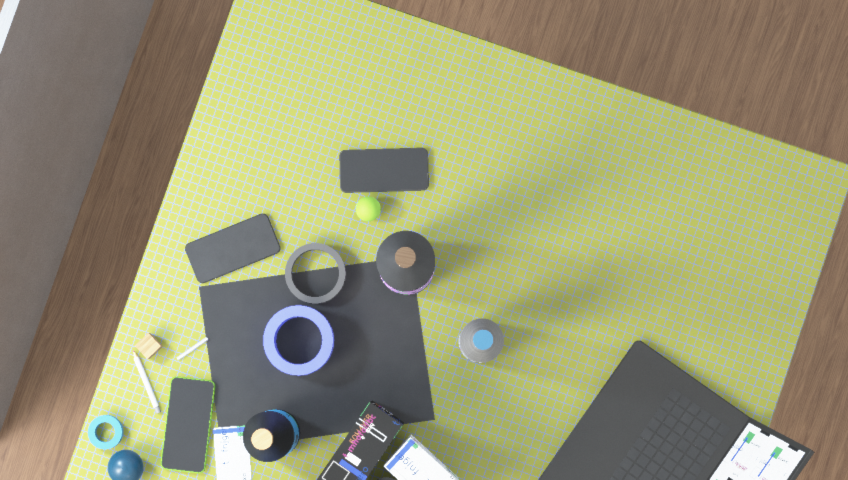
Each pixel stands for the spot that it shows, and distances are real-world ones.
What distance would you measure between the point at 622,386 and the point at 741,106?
1018mm

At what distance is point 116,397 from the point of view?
3.333m

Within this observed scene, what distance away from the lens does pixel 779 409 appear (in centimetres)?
411.5

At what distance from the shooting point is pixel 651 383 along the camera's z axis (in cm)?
332.3

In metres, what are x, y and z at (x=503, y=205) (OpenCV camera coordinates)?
(0.127, -0.055, 3.353)

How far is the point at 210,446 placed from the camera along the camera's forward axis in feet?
10.920

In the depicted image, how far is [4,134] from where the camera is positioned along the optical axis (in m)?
3.305

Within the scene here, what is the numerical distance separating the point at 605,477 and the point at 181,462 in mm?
672

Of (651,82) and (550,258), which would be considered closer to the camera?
(550,258)

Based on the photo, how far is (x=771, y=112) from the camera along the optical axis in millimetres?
4152

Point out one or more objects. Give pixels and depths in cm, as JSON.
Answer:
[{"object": "ball", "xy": [125, 466], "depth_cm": 327.0}, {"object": "phone", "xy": [384, 170], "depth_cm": 334.8}]

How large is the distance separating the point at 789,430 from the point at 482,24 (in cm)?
100.4

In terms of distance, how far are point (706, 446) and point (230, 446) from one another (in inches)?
29.72

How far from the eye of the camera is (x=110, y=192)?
414.2cm

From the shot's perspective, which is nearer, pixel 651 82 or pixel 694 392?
pixel 694 392

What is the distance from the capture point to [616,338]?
3.339 m

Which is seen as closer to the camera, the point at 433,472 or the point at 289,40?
the point at 433,472

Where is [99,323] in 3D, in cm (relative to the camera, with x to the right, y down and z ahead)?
(-63.9, 16.4, 412.6)
